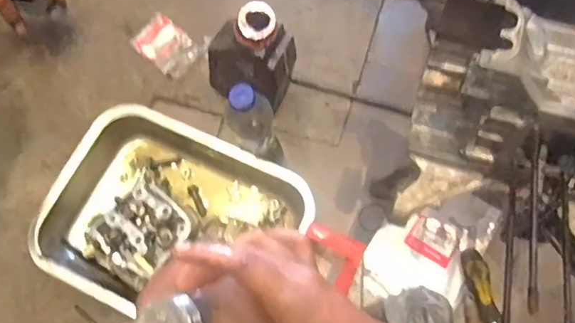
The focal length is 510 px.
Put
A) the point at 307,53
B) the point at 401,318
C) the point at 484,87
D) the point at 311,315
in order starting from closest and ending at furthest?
the point at 311,315
the point at 484,87
the point at 401,318
the point at 307,53

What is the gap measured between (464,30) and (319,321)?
0.379m

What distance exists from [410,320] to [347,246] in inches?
5.97

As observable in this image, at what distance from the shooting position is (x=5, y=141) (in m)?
0.822

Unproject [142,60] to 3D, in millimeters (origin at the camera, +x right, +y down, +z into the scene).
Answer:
(-248, -174, 868)

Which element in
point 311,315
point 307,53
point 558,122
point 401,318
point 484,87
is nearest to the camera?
point 311,315

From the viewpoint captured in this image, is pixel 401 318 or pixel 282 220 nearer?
pixel 401 318

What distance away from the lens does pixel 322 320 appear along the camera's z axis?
0.309m

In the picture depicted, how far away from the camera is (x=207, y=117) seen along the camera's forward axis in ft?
2.689

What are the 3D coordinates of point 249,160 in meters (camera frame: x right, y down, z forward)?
(-0.055, -0.002, 0.728)

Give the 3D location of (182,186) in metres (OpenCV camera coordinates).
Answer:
(-0.162, 0.038, 0.783)

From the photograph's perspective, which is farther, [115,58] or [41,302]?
[115,58]

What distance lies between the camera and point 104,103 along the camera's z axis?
2.792 ft

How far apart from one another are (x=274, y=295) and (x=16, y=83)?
0.758m

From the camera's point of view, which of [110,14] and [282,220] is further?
[110,14]

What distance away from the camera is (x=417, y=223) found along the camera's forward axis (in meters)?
0.753

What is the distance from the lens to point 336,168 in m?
0.787

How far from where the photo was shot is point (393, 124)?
80.6 cm

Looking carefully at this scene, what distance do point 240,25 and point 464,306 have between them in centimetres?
49.8

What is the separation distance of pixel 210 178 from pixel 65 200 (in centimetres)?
21.0

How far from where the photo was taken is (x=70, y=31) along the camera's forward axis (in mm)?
885

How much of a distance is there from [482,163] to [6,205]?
0.691 meters

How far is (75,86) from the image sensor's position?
86.0 centimetres
